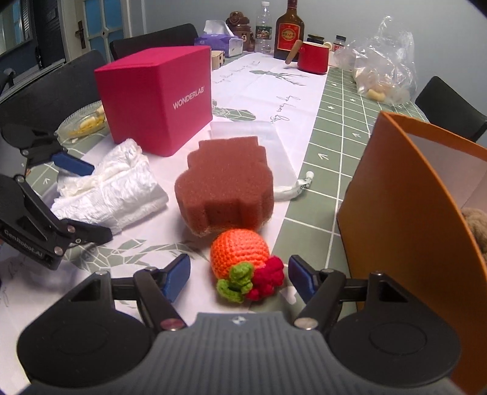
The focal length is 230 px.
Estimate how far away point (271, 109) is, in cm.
36.7
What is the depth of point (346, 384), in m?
0.032
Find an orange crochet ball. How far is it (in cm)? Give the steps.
Position in the image: (236, 246)
Edges: (210, 259), (265, 242)
Size in pixels = sqrt((265 - 210)**2 + (259 - 242)**2) = 58 px
Actual size ~ 3.9 cm
Depth = focal length * actual size / size in pixels = 230 * 3.9 / 58 = 15.5 cm
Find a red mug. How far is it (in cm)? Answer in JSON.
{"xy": [313, 55], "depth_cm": 52.5}
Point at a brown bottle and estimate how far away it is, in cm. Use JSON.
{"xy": [289, 26], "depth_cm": 57.6}
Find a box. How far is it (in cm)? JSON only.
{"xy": [154, 92], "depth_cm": 20.9}
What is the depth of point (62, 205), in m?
0.168
